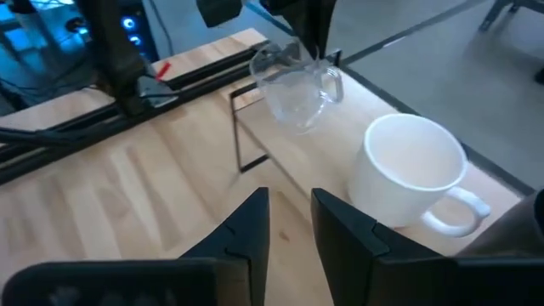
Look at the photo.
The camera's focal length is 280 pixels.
From the jaws, how far left or right is the mug? (Unit: cm)
right 13.6 centimeters
How far should the end effector advance along its axis to be level with the mug? (Unit: cm)
16.1 centimeters
